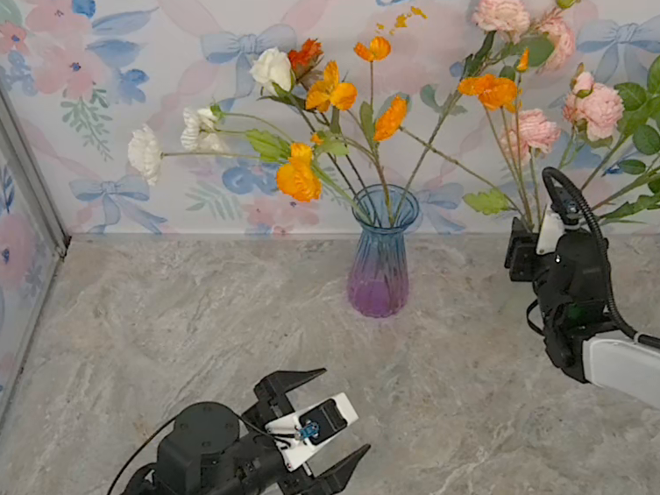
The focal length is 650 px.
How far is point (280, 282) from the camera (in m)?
1.169
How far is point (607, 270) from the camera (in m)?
0.739
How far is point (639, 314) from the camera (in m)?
1.134
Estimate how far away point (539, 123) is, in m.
0.852
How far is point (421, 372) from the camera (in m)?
1.053
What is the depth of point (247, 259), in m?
1.203
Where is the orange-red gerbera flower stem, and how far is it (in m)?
(303, 63), 0.883 m
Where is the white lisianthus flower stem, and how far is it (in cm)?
(207, 129), 81.3 cm
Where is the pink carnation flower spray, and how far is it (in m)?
(551, 45), 0.910 m
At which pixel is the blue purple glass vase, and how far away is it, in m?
(378, 287), 1.083 m
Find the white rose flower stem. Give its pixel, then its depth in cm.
(273, 68), 83.8 cm
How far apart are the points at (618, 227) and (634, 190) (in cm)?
50.2
